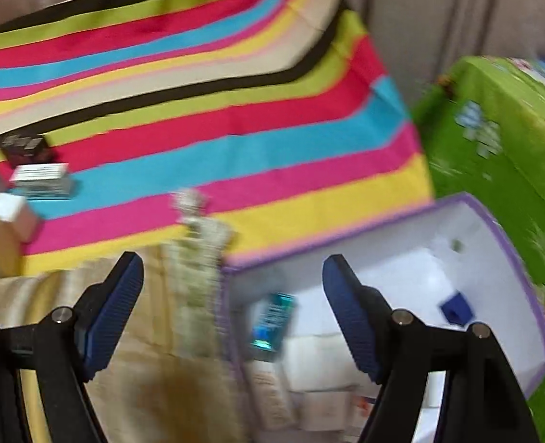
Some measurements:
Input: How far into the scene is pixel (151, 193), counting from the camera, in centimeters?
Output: 28.0
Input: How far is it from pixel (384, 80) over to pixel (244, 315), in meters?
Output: 0.334
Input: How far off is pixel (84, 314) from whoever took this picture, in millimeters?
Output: 71
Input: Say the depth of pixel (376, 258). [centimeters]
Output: 34.3
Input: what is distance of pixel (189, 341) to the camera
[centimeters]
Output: 16.5
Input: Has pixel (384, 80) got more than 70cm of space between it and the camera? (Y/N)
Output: N.
